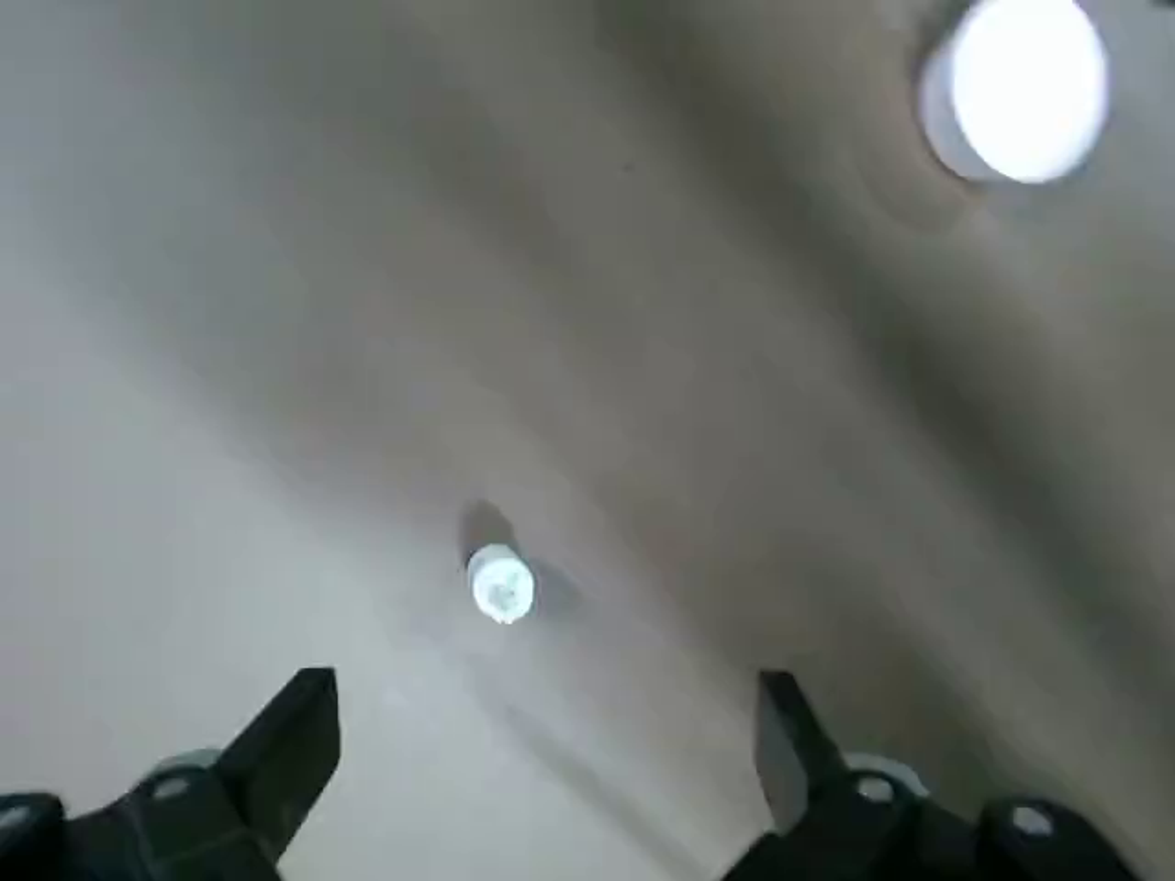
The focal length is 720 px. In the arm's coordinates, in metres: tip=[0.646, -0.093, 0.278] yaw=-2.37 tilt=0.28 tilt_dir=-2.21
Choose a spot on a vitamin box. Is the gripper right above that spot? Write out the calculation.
Vitamin box: at (498, 588)
Where the gripper would land: (457, 498)
Gap right in the image: about 0.019 m
Gap up in the image: about -0.045 m
Image right, in the arm's axes = (cos(yaw), sin(yaw)) = (cos(-2.37), sin(-2.37)) = (-0.717, -0.697)
Image up, in the arm's axes = (-sin(yaw), cos(yaw)) = (0.697, -0.717)
Move = gap right * image right + gap up * image up = 0.019 * (-0.717, -0.697) + (-0.045) * (0.697, -0.717) = (-0.045, 0.019) m
Goal = tip + move = (0.646, -0.093) + (-0.045, 0.019) = (0.601, -0.074) m
Distance to move = sqrt((-0.045)^2 + 0.019^2) = 0.049 m
Lined up (within 0.02 m)? 0.049 >= 0.02, so no
